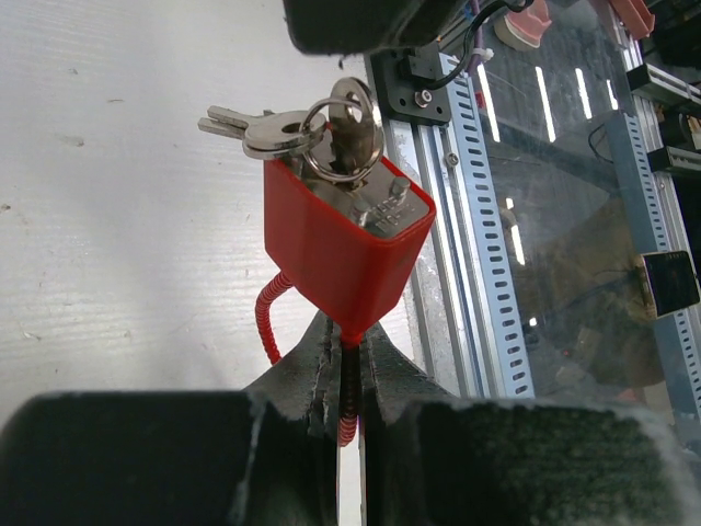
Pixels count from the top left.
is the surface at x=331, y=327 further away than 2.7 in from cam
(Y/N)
Y.
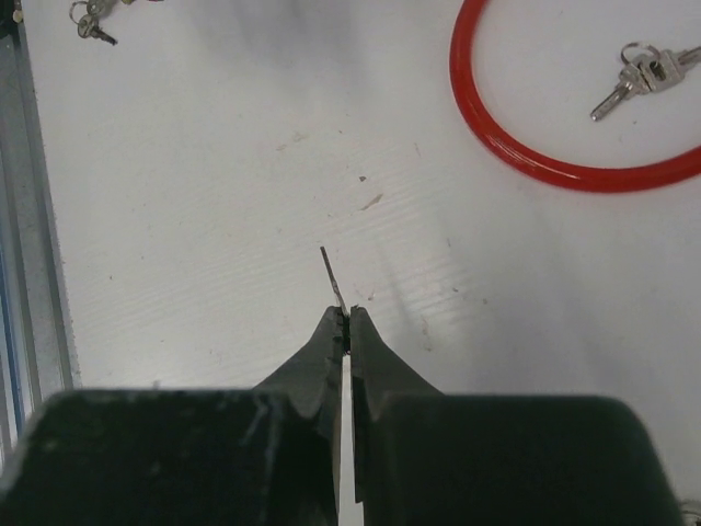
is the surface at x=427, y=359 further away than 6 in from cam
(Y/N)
Y.
